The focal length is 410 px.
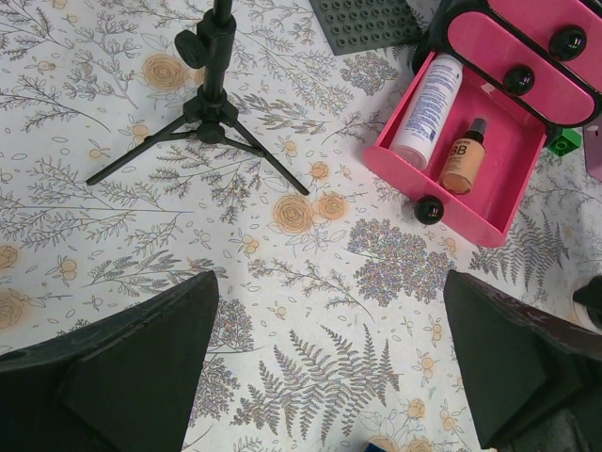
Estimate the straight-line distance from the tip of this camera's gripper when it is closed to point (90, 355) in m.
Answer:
0.088

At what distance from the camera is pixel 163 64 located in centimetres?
40.1

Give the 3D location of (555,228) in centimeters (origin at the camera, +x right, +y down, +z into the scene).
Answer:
(32.3, 0.3, 48.4)

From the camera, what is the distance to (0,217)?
0.332 m

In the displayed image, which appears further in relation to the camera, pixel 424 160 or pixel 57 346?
pixel 424 160

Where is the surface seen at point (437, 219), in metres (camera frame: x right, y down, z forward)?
(0.140, -0.006, 0.403)

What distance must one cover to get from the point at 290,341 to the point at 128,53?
1.008 ft

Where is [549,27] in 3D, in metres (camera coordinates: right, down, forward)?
(0.228, -0.181, 0.350)

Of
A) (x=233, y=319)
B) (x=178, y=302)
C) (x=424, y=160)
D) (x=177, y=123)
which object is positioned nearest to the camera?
(x=178, y=302)

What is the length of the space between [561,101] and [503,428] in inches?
16.73

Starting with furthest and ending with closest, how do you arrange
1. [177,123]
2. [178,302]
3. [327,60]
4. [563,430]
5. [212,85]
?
[327,60] > [177,123] > [212,85] > [178,302] > [563,430]

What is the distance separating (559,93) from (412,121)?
0.523 ft

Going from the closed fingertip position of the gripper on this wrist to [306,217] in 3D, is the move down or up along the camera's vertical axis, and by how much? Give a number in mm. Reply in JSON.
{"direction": "up", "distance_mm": 29}

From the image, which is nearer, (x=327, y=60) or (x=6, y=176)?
(x=6, y=176)

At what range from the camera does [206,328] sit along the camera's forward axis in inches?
5.53

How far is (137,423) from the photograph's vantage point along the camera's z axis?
0.093 meters

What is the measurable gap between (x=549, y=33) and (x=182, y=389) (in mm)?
419

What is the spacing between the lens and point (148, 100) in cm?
38.8

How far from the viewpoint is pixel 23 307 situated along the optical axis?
0.320 meters

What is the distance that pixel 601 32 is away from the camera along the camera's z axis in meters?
0.331

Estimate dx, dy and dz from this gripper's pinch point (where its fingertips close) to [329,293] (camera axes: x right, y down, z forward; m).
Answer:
(0.017, 0.044, 0.236)

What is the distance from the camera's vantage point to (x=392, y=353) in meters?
0.385

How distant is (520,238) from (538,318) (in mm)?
427

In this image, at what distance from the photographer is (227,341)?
0.350m

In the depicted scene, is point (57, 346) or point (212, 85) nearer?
point (57, 346)

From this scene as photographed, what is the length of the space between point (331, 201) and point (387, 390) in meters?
0.191

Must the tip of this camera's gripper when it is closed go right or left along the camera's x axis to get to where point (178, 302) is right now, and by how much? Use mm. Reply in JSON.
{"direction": "left", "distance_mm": 45}
